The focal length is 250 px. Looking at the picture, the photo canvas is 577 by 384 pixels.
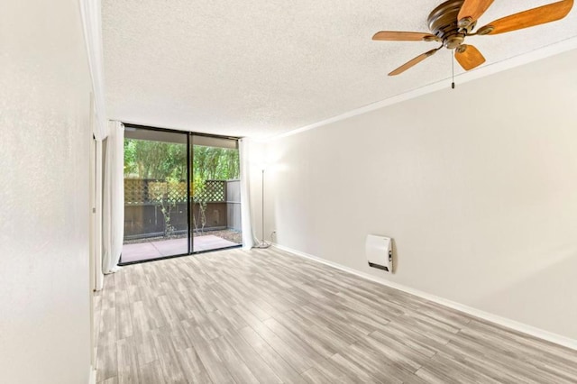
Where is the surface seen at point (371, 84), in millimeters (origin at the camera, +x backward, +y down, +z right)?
(-2885, -1257, 973)

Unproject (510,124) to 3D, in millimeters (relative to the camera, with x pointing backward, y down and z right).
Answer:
(-2406, -653, 2162)

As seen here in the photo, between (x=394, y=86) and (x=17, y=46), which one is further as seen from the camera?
(x=394, y=86)

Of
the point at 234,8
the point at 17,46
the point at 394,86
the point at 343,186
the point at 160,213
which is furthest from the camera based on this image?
the point at 160,213

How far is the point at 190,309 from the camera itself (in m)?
2.77

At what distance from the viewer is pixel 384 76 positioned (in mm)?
2689

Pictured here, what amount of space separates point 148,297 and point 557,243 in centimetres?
428

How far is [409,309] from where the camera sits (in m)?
2.73

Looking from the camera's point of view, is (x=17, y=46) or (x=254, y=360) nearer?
(x=17, y=46)

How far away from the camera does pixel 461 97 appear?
8.93 feet

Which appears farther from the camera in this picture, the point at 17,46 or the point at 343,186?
the point at 343,186

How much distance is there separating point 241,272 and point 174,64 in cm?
299

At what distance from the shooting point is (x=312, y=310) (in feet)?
9.00

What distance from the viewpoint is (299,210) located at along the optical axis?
4883 mm

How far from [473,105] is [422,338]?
2396 millimetres

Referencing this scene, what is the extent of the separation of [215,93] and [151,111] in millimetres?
1295

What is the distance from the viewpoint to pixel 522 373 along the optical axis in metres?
1.81

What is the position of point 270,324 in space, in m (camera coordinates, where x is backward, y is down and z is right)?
(-2.47, 1.33, -0.18)

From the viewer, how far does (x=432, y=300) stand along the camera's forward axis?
2.92 meters

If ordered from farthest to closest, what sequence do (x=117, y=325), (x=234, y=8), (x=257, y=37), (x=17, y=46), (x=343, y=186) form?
(x=343, y=186)
(x=117, y=325)
(x=257, y=37)
(x=234, y=8)
(x=17, y=46)

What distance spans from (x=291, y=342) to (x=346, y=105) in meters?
3.06

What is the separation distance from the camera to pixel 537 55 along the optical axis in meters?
2.26

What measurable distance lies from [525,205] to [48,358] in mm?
3317
